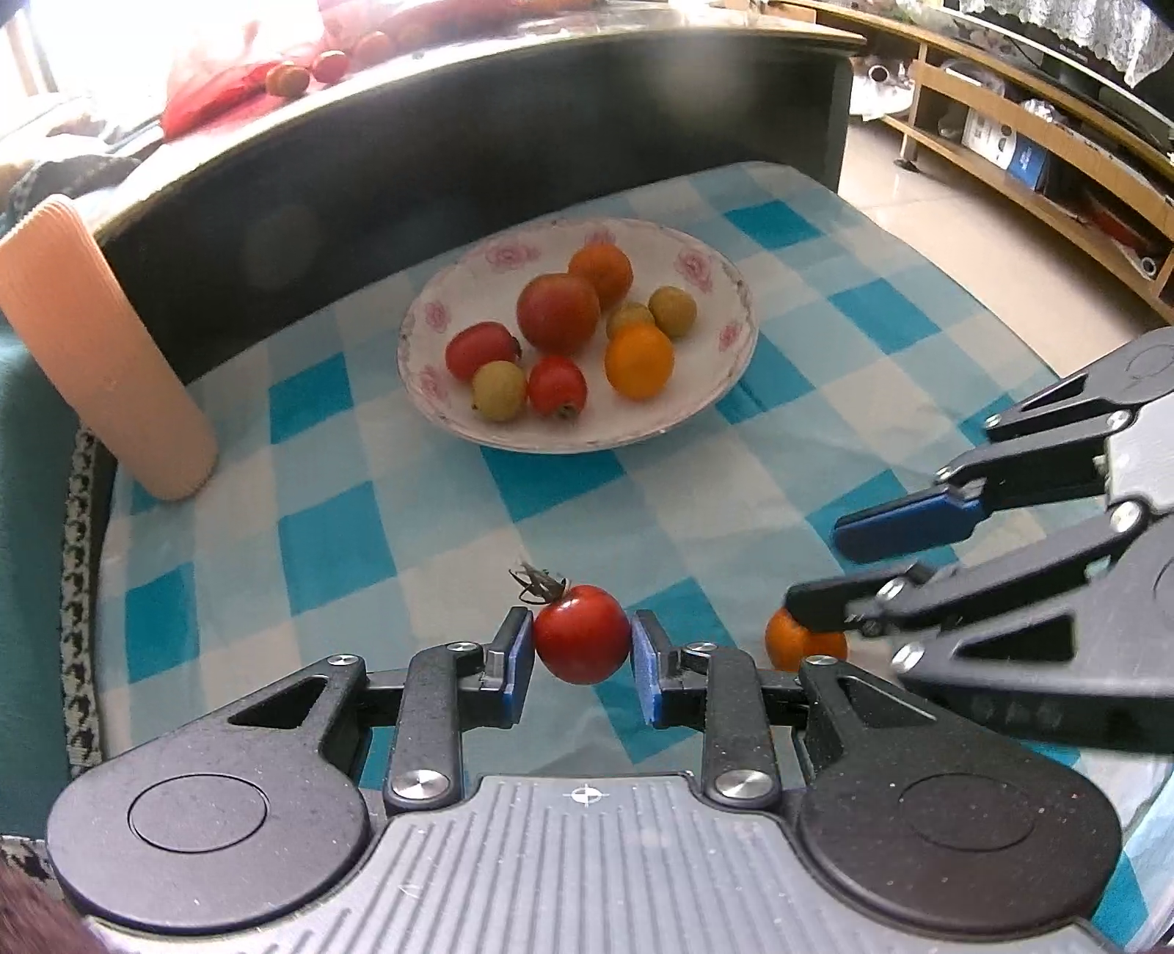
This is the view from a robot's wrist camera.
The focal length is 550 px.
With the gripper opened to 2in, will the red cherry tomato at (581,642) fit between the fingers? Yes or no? Yes.
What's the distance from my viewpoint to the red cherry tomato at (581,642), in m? 0.137
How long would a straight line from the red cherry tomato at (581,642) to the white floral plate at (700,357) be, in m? 0.170
